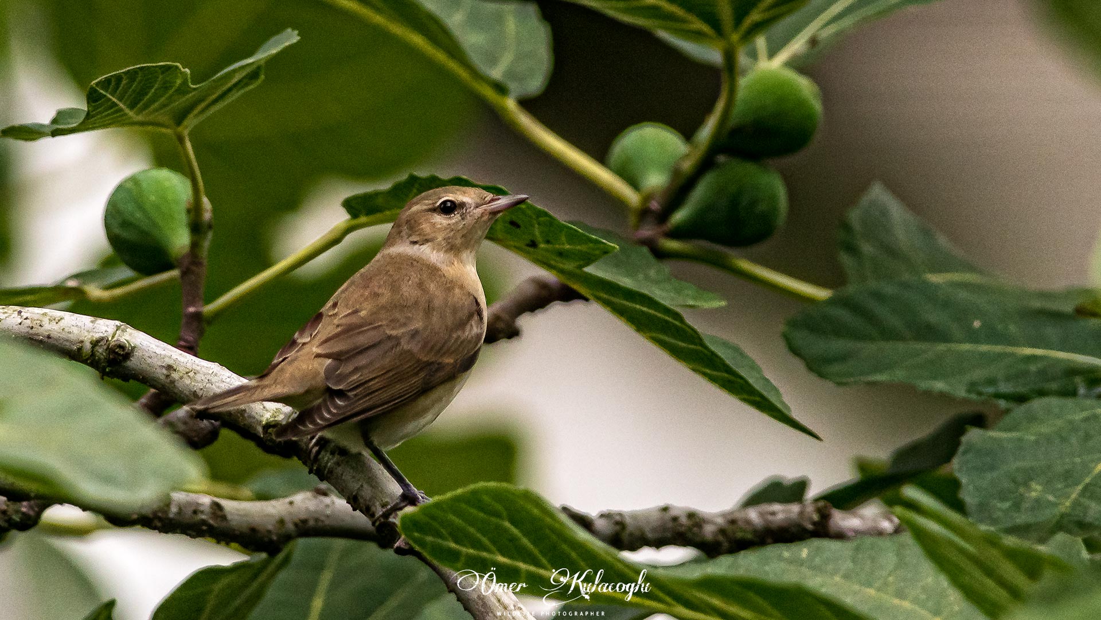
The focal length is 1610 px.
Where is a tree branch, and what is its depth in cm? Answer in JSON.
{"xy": [730, 527], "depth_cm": 53.0}
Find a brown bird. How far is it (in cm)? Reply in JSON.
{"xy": [389, 332], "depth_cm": 57.6}
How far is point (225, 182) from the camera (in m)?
0.659
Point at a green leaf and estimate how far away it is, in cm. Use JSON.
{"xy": [600, 290], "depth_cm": 49.2}
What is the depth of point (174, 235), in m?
0.502
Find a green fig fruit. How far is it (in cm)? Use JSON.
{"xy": [732, 205], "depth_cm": 54.9}
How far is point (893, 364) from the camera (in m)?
0.548
